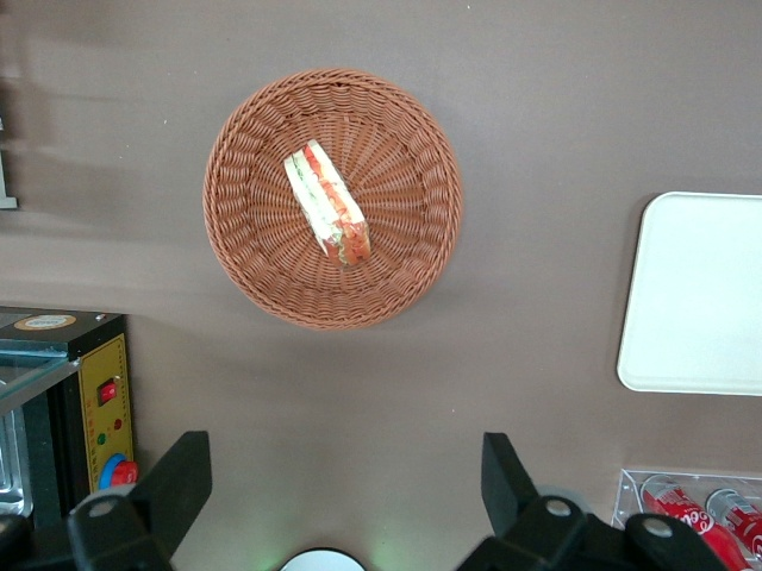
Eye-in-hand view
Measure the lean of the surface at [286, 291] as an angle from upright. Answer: Roughly 32°
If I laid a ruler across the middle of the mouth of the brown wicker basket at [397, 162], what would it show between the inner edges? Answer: Roughly 274 mm
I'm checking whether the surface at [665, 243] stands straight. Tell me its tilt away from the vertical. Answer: Roughly 90°
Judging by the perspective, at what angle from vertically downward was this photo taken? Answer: Roughly 13°
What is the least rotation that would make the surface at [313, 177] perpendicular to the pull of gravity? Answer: Roughly 47°
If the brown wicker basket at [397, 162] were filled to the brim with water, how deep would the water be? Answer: Roughly 48 mm
